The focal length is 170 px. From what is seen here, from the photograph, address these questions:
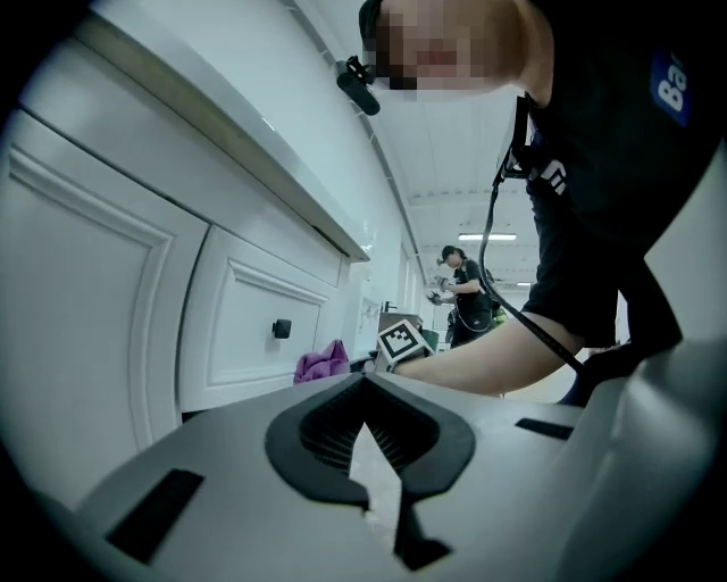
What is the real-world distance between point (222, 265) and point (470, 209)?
155.90 inches

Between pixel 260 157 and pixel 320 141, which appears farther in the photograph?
pixel 320 141

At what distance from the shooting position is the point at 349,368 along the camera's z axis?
297mm

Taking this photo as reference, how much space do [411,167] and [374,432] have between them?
3171 millimetres

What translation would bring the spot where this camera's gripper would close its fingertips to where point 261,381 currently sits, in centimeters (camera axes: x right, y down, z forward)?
(-16.4, 8.5, 11.4)

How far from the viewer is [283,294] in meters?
0.28

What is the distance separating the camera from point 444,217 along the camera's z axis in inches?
130.72

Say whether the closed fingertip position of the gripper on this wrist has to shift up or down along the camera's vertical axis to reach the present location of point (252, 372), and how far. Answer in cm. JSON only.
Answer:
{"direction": "down", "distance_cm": 6.5}

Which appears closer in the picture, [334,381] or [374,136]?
[334,381]

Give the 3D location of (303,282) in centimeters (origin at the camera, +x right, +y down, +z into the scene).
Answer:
(-11.5, -1.8, 32.1)

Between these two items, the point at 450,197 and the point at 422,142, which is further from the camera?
the point at 450,197

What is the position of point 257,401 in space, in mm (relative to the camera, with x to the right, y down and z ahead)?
(-50, 52, 65)

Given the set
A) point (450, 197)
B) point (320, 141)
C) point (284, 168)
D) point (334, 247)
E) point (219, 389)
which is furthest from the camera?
point (450, 197)

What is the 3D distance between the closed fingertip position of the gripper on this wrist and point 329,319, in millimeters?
310

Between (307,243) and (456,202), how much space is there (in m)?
3.45

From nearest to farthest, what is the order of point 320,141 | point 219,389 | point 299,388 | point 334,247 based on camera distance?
point 299,388 → point 219,389 → point 334,247 → point 320,141

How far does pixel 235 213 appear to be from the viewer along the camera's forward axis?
0.18m

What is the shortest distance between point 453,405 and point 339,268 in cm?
41.9

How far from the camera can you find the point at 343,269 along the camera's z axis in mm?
475

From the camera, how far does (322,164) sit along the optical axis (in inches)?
41.94

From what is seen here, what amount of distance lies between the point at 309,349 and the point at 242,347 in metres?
0.15

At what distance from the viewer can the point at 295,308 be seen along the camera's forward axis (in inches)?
12.01

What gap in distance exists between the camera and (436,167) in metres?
2.26

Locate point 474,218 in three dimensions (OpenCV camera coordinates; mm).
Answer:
(2403, -1583, 3164)

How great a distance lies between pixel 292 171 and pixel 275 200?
0.06 m

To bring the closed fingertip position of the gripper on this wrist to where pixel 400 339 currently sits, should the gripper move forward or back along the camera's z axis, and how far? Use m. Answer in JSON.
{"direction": "forward", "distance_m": 0.173}

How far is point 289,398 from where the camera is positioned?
0.07m
